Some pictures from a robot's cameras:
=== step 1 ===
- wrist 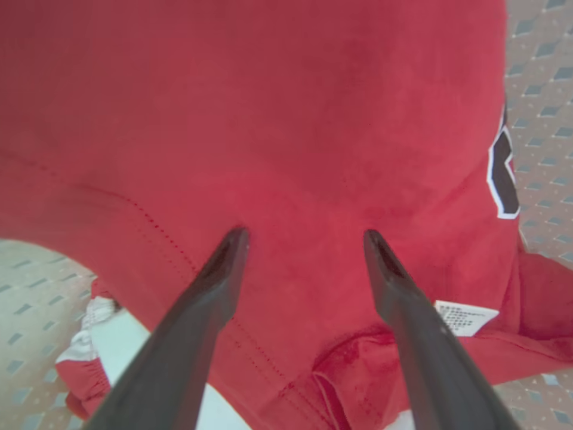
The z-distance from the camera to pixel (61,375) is 14.2 cm.
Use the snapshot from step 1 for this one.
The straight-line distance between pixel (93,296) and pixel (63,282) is 2.0 cm.
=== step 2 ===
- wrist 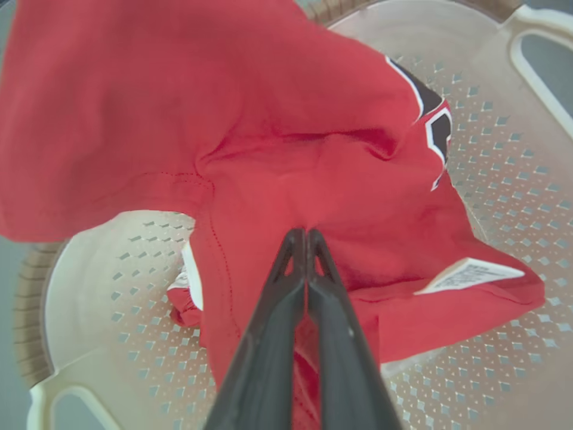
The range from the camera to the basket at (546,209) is 15.5 cm.
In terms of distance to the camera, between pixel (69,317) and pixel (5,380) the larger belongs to pixel (5,380).
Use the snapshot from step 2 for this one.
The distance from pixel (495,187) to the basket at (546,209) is 3.3 cm.
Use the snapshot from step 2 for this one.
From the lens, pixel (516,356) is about 14.8 cm away.
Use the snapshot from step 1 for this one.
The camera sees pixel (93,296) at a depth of 15.0 cm.
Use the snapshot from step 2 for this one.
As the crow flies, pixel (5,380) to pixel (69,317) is 23.7 cm.
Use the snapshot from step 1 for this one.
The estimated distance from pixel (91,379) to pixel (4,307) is 5.4 cm.
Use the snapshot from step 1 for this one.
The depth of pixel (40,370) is 13.4 cm.
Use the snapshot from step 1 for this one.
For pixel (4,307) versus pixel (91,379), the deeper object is pixel (91,379).
